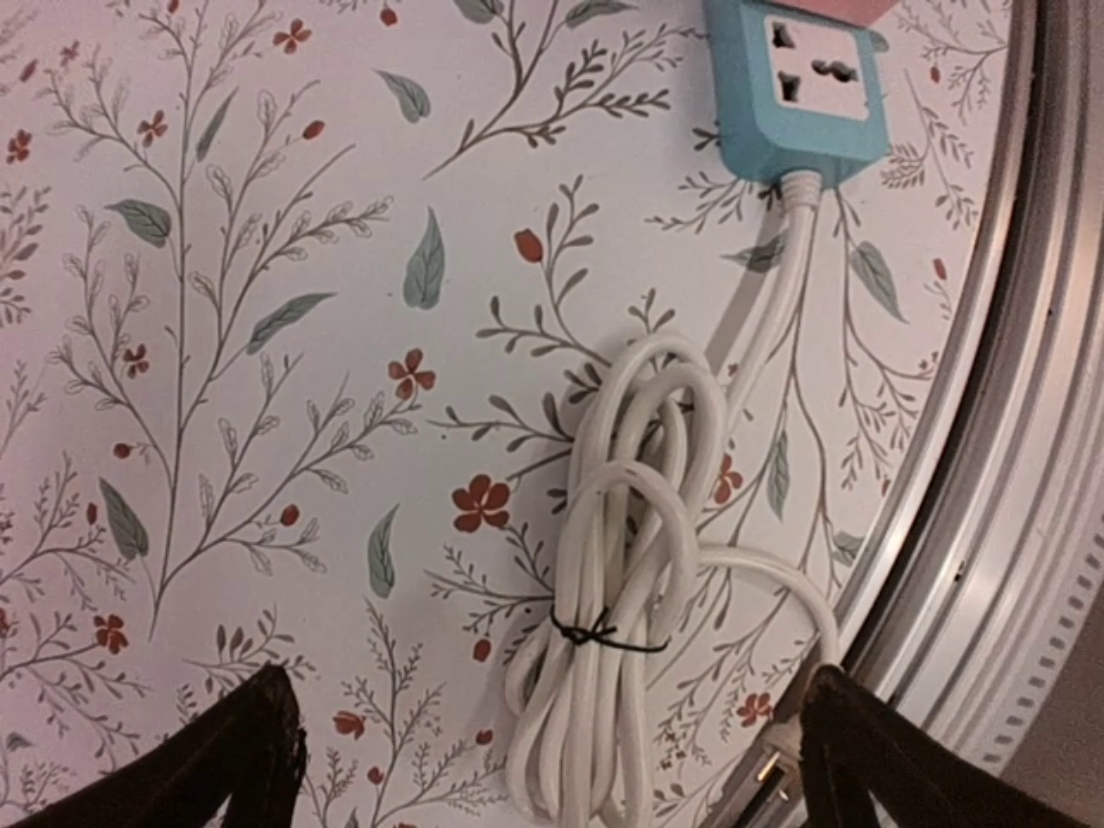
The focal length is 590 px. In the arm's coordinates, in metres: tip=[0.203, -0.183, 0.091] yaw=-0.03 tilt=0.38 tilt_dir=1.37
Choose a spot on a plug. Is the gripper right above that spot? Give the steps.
Plug: at (796, 73)
Going straight down, the gripper lands at: (529, 555)
Error right in the picture: about 0.079 m
Error up in the picture: about 0.151 m
Picture right, in the arm's axes = (cos(yaw), sin(yaw)) = (cos(-0.03), sin(-0.03)) = (1.000, -0.030)
Picture up, in the arm's axes = (-sin(yaw), cos(yaw)) = (0.030, 1.000)
Move = error right * picture right + error up * picture up = 0.079 * (1.000, -0.030) + 0.151 * (0.030, 1.000) = (0.084, 0.149) m
Target = tip + move = (0.203, -0.183) + (0.084, 0.149) = (0.287, -0.034) m
Length of the move = sqrt(0.084^2 + 0.149^2) = 0.171 m
Lined up (within 0.02 m)? 0.171 >= 0.02, so no
